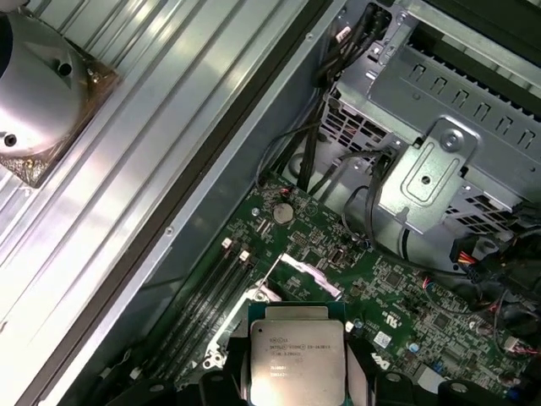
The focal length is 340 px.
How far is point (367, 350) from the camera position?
5.39 inches

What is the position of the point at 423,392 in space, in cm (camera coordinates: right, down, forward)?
(4.9, 5.9, 10.6)

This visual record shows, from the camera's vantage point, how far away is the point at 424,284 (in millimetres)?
301

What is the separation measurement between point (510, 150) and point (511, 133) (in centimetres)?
1.4

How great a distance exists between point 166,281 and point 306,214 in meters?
0.144

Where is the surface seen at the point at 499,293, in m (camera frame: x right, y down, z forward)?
(0.213, 0.080, 0.307)

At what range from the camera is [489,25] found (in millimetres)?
188

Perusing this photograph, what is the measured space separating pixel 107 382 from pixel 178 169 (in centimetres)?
21.7

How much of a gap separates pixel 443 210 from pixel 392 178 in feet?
0.142

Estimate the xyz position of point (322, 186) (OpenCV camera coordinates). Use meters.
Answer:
(0.055, -0.022, 0.350)

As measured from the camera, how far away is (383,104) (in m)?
0.257

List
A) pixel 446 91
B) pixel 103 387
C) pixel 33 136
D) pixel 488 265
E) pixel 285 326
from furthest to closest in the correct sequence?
pixel 33 136 → pixel 103 387 → pixel 446 91 → pixel 488 265 → pixel 285 326

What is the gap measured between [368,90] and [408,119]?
0.038m

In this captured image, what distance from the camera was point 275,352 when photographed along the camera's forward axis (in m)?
0.150

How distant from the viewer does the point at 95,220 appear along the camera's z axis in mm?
370

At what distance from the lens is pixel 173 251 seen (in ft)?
0.788

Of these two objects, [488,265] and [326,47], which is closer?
[488,265]

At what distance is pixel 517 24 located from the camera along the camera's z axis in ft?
0.611

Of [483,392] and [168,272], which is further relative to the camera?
[168,272]

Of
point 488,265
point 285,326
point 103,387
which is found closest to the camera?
point 285,326

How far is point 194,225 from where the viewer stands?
0.249 m

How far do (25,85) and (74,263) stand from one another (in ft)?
0.607

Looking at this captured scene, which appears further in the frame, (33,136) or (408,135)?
(33,136)
